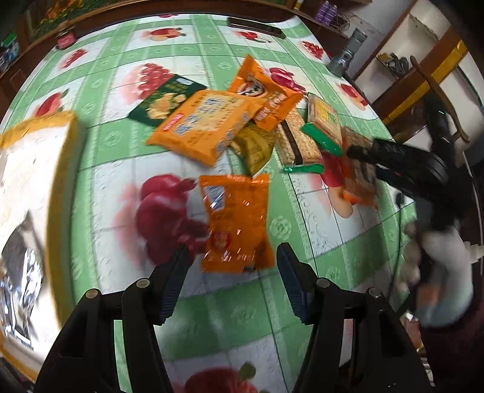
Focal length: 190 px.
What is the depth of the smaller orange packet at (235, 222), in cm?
16.5
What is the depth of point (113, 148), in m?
0.160
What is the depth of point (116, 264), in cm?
12.8
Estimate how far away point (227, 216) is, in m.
0.150
